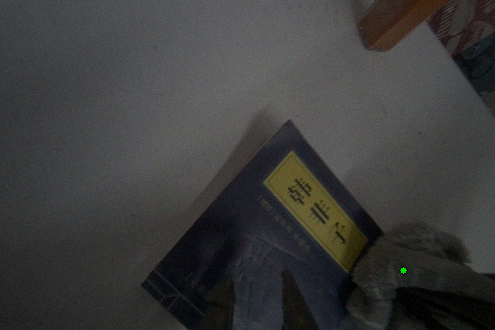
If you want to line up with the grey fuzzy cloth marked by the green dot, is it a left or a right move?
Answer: right
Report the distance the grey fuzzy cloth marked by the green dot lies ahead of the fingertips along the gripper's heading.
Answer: 2.0 centimetres
